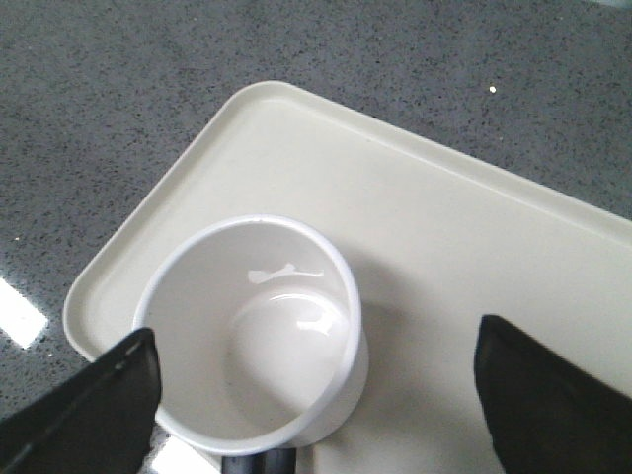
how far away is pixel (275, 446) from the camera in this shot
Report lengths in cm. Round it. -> Roughly 17 cm
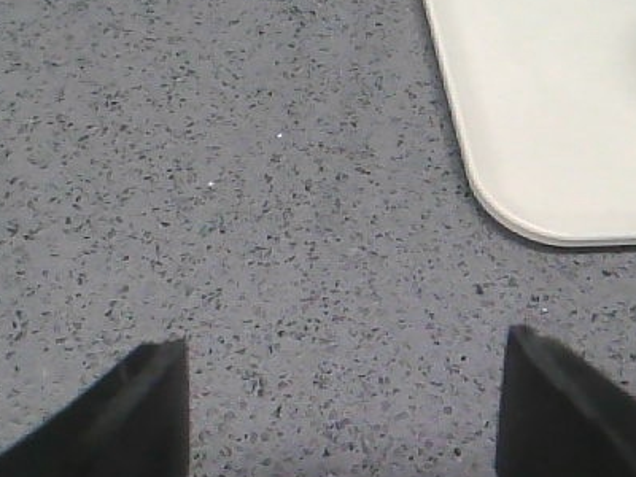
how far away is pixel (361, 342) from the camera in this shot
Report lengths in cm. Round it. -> Roughly 26 cm
